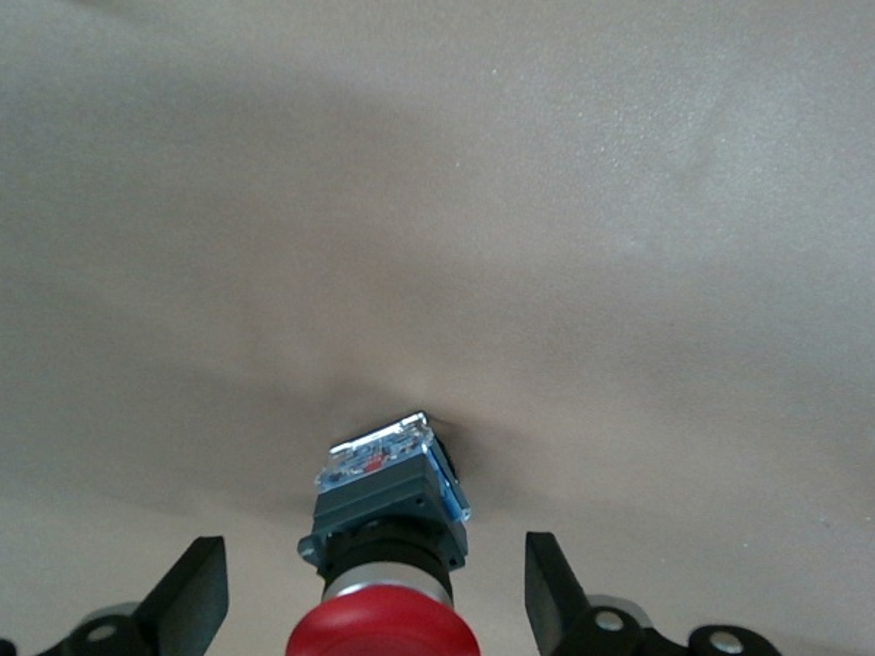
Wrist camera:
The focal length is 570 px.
**Am I, at my fingertips, closer than 10 centimeters to the red button at [384, 647]? Reply YES or NO.**
YES

